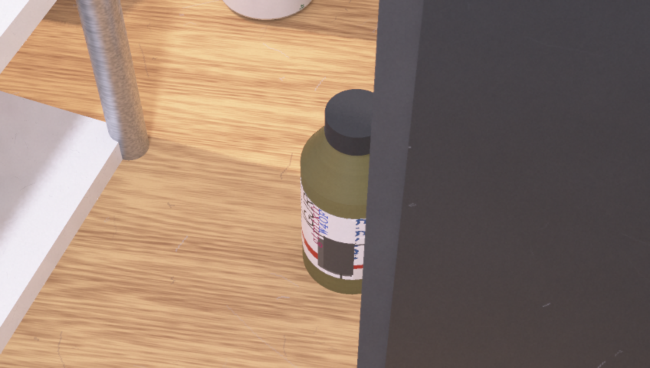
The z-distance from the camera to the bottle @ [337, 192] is 493 millimetres.
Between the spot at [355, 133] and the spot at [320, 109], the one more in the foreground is the spot at [355, 133].
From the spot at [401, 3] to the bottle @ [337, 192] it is 285 millimetres.
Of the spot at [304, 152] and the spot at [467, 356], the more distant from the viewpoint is the spot at [304, 152].
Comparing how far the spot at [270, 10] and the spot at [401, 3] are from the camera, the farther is the spot at [270, 10].
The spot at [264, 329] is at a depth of 545 millimetres.
